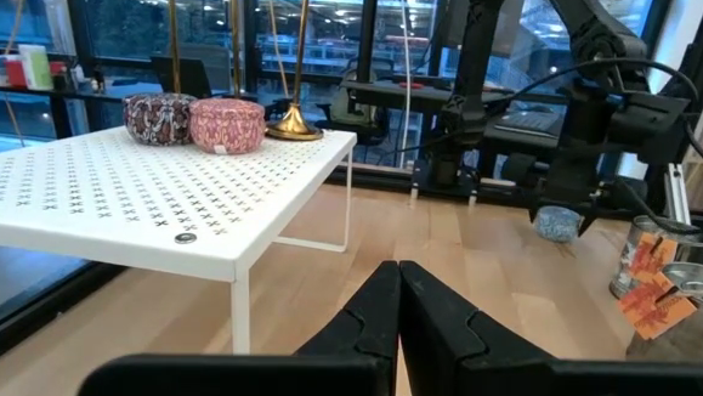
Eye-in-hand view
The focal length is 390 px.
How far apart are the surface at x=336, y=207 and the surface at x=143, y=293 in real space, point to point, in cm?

Approx. 33.4 cm.

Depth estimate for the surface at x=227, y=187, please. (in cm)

Approx. 26.2 cm.

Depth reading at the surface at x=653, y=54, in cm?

Approx. 309.1 cm.

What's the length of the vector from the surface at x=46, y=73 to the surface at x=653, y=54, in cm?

Approx. 417.6 cm.

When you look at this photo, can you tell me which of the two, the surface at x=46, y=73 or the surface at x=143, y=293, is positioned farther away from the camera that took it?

The surface at x=46, y=73.

